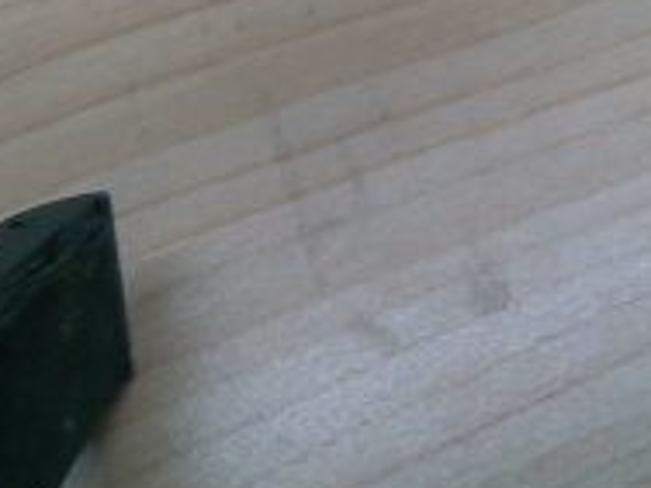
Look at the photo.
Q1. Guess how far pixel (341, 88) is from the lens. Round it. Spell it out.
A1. eleven centimetres

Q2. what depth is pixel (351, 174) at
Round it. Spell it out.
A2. eleven centimetres

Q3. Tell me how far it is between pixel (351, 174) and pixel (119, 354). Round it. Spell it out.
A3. four centimetres

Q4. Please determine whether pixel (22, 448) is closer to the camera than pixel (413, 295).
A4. yes

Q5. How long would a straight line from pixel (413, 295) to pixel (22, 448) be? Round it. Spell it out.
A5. five centimetres

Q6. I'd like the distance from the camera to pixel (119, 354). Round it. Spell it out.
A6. nine centimetres

